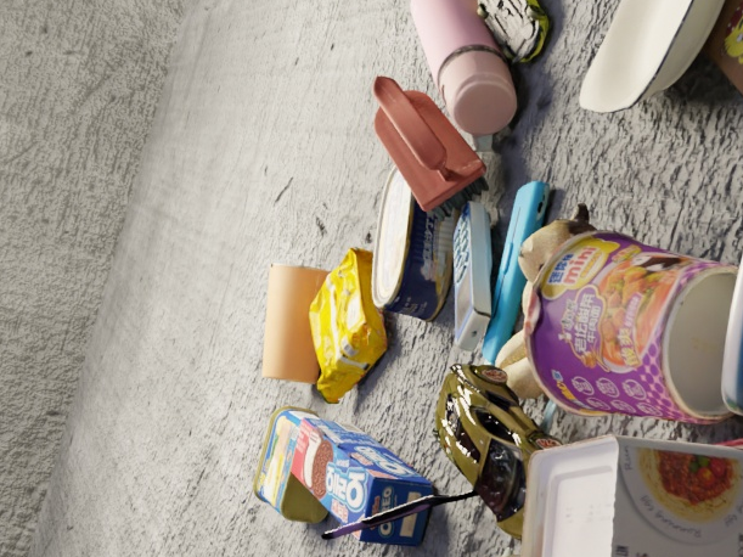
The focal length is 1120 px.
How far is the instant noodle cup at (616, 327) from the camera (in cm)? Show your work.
Opposite edges: (522, 330), (725, 329)
True size across the line of sight ≈ 11.1 cm
Size in pixels = √((725 - 522)² + (330 - 329)²) = 203 px
Distance from the camera = focal length × true size / size in pixels = 1120 × 11.1 / 203 = 61.2 cm
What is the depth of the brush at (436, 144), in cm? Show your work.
Opposite edges: (379, 76), (461, 204)
True size across the line of sight ≈ 13.0 cm
Size in pixels = √((461 - 379)² + (204 - 76)²) = 152 px
Distance from the camera = focal length × true size / size in pixels = 1120 × 13.0 / 152 = 95.8 cm
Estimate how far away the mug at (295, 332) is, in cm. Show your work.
Opposite edges: (300, 266), (290, 381)
True size across the line of sight ≈ 12.4 cm
Size in pixels = √((300 - 290)² + (381 - 266)²) = 115 px
Distance from the camera = focal length × true size / size in pixels = 1120 × 12.4 / 115 = 120.8 cm
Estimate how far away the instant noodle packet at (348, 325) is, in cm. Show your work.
Opposite edges: (361, 249), (331, 403)
True size across the line of sight ≈ 15.5 cm
Size in pixels = √((361 - 331)² + (403 - 249)²) = 157 px
Distance from the camera = focal length × true size / size in pixels = 1120 × 15.5 / 157 = 110.6 cm
